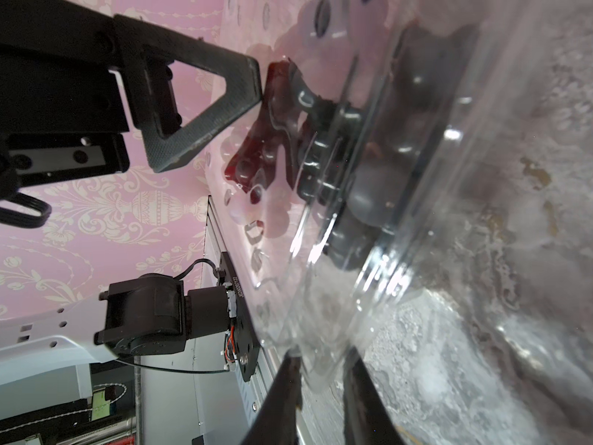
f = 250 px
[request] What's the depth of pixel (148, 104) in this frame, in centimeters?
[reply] It's 13.0 cm away.
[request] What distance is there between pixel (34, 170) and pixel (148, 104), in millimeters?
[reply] The distance is about 52 mm.
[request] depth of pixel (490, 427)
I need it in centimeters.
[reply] Roughly 9.1 cm.
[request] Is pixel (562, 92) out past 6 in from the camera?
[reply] no
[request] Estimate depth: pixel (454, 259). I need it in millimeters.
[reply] The camera is 103 mm from pixel (454, 259).
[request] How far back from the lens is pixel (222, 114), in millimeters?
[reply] The depth is 113 mm.
